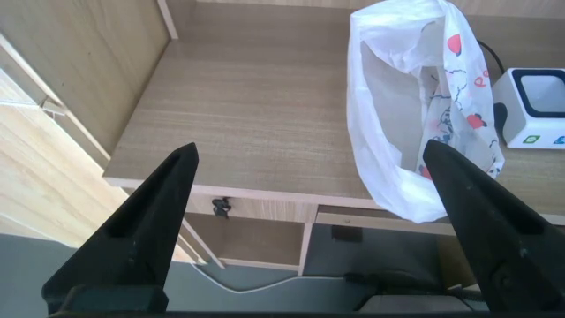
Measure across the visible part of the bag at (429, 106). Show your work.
True size ≈ 21.6 cm
Opposite edges: (347, 122), (492, 95)
Size in pixels = √((492 − 347)² + (122 − 95)²) = 147 px
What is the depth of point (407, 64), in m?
0.51
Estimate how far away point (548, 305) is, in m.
0.07
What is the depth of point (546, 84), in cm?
42.5
